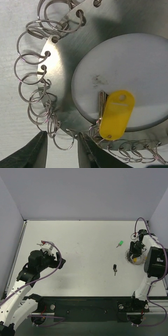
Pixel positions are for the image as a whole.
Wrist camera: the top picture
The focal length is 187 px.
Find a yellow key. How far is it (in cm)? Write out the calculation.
Pixel: (117, 114)
Edges: (99, 114), (130, 116)
Size in pixels = √((130 - 99)² + (116 - 114)²) = 31 px
Actual size ≈ 2.5 cm
Distance from the camera = focal length · actual size / size in pixels = 187 · 2.5 / 31 = 15.1 cm
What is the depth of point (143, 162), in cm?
18.1
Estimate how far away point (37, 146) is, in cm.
10.5
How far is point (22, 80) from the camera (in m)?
0.153
